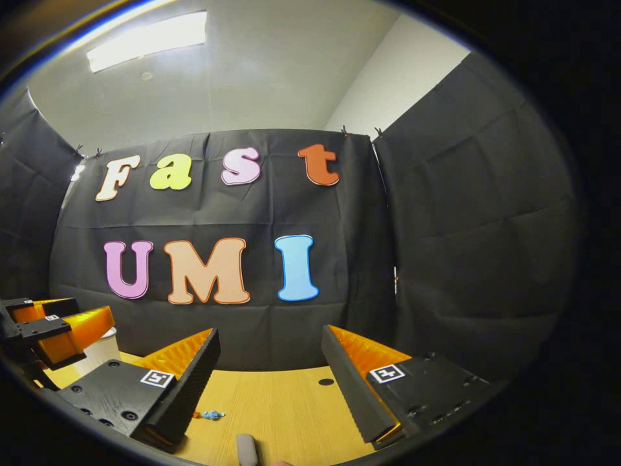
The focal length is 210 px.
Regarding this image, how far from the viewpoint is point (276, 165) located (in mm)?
925

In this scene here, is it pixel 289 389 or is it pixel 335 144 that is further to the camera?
pixel 335 144

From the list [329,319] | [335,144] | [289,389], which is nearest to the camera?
[289,389]

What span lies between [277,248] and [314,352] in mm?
506

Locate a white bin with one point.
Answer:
(105, 353)

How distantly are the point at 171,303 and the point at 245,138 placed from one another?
3.152 ft

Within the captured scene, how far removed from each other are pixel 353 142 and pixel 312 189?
47.7cm

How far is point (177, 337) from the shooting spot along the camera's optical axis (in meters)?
0.591

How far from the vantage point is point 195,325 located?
0.628 meters

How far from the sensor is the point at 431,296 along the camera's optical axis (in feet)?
2.263

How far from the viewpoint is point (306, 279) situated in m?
0.788

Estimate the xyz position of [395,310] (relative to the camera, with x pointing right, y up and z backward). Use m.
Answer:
(0.408, -0.394, -0.841)

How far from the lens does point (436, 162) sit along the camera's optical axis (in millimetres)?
726

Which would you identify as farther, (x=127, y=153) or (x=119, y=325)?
(x=127, y=153)

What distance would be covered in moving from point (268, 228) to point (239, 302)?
13.80 inches

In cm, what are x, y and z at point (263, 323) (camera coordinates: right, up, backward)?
(-16.4, -39.0, -69.9)

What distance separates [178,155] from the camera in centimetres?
84.1

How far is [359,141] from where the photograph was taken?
1100 millimetres
